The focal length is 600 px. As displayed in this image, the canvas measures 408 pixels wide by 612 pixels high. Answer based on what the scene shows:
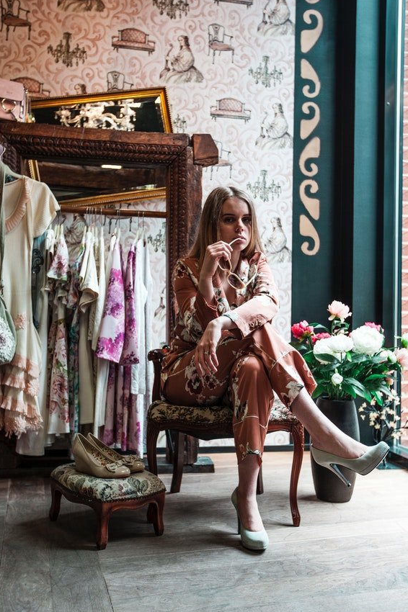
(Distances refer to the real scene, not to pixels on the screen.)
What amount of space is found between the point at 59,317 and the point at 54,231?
43 cm

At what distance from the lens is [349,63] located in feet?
11.3

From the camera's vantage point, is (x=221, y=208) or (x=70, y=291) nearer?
(x=221, y=208)

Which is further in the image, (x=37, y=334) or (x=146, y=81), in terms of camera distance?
(x=146, y=81)

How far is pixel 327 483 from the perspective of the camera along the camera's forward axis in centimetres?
248

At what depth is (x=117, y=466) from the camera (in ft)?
6.77

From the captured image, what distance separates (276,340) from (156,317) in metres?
1.33

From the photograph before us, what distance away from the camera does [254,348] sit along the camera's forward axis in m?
2.10

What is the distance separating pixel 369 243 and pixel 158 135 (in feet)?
4.42

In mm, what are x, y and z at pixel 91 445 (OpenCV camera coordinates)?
(-409, 505, 2172)

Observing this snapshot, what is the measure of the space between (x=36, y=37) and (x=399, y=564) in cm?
300

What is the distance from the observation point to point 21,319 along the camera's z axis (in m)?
2.72

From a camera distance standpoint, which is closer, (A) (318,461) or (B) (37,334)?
(A) (318,461)

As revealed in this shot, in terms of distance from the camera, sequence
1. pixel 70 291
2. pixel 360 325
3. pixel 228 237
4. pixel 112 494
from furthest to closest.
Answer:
pixel 360 325
pixel 70 291
pixel 228 237
pixel 112 494

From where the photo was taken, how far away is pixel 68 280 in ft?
9.28

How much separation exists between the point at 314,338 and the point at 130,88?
67.7 inches

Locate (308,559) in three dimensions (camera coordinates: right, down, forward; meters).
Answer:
(0.32, 0.79, 1.87)

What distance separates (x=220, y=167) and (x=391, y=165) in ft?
3.20

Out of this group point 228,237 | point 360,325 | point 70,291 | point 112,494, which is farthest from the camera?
point 360,325

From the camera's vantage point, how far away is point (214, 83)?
338 centimetres

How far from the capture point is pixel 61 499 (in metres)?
2.44

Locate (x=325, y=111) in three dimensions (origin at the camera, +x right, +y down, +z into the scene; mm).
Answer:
(728, -1169, 3557)

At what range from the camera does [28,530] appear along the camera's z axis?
2.09 m
